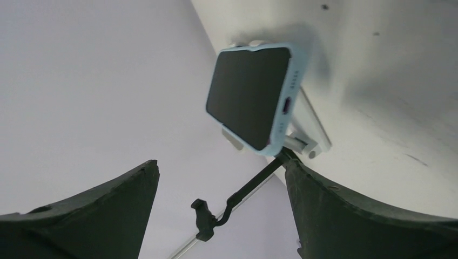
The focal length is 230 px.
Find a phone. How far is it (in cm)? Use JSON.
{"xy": [258, 73], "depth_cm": 16.5}
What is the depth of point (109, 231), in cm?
8.2
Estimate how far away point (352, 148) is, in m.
0.202
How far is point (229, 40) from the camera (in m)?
0.262
